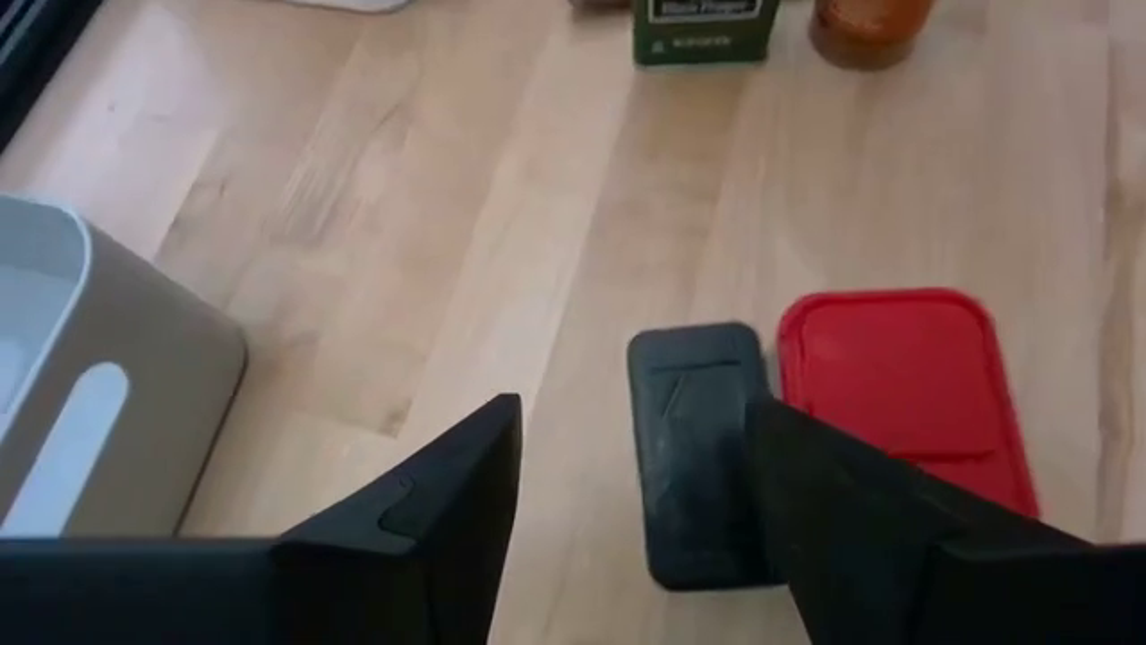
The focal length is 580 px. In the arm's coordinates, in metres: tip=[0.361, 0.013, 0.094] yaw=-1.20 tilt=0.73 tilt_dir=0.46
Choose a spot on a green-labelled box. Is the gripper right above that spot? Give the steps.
Green-labelled box: at (690, 33)
Going straight down, the gripper lands at: (631, 445)
Offset right in the picture ≈ 0.031 m
Offset up in the picture ≈ 0.179 m
Picture right, in the arm's axes = (cos(yaw), sin(yaw)) = (cos(-1.20), sin(-1.20)) = (0.362, -0.932)
Picture up, in the arm's axes = (-sin(yaw), cos(yaw)) = (0.932, 0.362)
Move = offset right × picture right + offset up × picture up = 0.031 × (0.362, -0.932) + 0.179 × (0.932, 0.362) = (0.178, 0.036) m
Goal = tip + move = (0.361, 0.013) + (0.178, 0.036) = (0.539, 0.049) m
Distance to move = √(0.178² + 0.036²) = 0.182 m
Lined up (within 0.02 m)? 0.182 ≥ 0.02, so no
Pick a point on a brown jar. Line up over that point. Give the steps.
Brown jar: at (865, 29)
Going straight down, the gripper lands at: (631, 445)
Offset right in the picture ≈ 0.100 m
Offset up in the picture ≈ 0.174 m
Picture right, in the arm's axes = (cos(yaw), sin(yaw)) = (cos(-1.20), sin(-1.20)) = (0.362, -0.932)
Picture up, in the arm's axes = (-sin(yaw), cos(yaw)) = (0.932, 0.362)
Move = offset right × picture right + offset up × picture up = 0.100 × (0.362, -0.932) + 0.174 × (0.932, 0.362) = (0.198, -0.030) m
Goal = tip + move = (0.361, 0.013) + (0.198, -0.030) = (0.559, -0.017) m
Distance to move = √(0.198² + (-0.030)²) = 0.200 m
Lined up to begin with (within 0.02 m)? 0.200 ≥ 0.02, so no
